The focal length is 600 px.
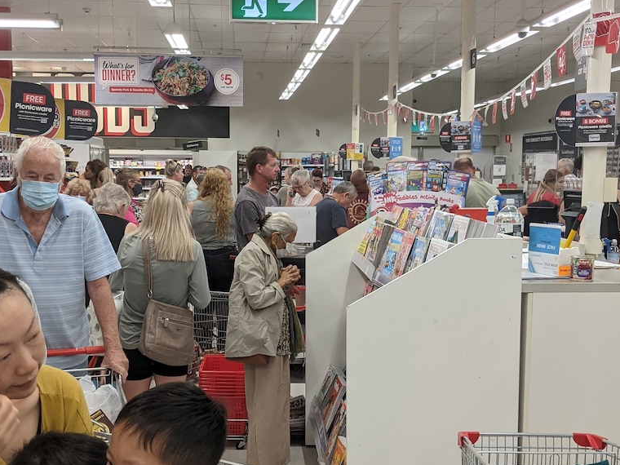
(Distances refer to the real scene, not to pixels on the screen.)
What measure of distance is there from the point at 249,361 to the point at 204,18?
11.9 meters

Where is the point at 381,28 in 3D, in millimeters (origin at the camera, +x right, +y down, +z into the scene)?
(1767, -5037, 14930)

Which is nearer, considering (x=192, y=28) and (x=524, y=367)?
(x=524, y=367)

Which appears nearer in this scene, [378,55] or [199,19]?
[199,19]

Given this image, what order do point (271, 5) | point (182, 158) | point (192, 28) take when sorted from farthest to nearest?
1. point (182, 158)
2. point (192, 28)
3. point (271, 5)

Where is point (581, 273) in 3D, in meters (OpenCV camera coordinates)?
(1.23, 0.19, 2.71)

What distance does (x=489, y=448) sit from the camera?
2.17 m

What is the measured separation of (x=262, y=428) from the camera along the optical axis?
11.9 ft

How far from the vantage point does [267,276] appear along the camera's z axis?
11.8 feet

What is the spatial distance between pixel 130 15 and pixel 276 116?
7.48 metres

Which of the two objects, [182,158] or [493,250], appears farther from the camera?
[182,158]

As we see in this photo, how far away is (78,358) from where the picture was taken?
263 centimetres

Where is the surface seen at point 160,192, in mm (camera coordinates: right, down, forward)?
(-919, -243, 3736)

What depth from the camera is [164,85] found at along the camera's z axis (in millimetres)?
10284

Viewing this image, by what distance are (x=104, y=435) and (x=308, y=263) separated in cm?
265

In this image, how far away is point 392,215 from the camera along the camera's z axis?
3.98 m

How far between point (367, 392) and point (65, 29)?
47.9ft

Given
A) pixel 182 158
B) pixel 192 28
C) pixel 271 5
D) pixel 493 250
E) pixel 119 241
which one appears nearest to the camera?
pixel 493 250

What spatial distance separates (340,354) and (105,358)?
2021mm

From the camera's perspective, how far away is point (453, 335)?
2.63 m

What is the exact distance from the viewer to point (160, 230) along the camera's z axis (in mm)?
3663

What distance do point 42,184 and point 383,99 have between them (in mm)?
17474

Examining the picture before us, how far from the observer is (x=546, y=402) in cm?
265
